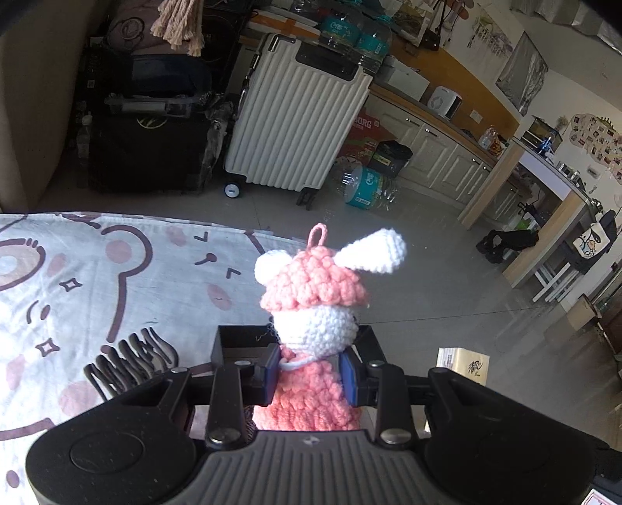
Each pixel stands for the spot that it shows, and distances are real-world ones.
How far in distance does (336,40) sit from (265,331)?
135.5 cm

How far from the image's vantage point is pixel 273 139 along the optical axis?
807 mm

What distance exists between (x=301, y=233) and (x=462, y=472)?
2.948 ft

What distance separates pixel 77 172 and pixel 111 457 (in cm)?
91.0

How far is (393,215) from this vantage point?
1.320 meters

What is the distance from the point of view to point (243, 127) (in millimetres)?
753

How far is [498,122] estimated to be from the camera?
6.900 feet

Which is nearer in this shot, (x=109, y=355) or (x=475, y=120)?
(x=109, y=355)

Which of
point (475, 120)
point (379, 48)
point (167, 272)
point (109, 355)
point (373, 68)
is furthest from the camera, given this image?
point (475, 120)

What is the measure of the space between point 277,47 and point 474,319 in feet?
3.782

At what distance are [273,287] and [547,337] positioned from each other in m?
1.858

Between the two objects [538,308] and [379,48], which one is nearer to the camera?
[379,48]

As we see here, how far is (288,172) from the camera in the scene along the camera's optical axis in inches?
35.96

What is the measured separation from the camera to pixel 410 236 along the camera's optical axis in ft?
4.073

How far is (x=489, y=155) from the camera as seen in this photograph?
1.659 m

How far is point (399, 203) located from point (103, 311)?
1460 mm

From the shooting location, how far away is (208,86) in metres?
0.706

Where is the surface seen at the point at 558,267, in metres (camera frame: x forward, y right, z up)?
(1.505, 1.768, 0.119)

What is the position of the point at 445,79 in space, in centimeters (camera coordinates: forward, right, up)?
(167.2, 106.1, 160.8)

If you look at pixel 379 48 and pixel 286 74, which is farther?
pixel 379 48

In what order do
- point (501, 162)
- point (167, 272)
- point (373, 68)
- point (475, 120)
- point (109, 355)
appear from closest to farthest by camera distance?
1. point (109, 355)
2. point (167, 272)
3. point (373, 68)
4. point (501, 162)
5. point (475, 120)

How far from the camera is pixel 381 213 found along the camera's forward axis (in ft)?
4.015

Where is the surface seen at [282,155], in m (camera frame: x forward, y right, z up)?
(0.858, -0.089, 0.409)
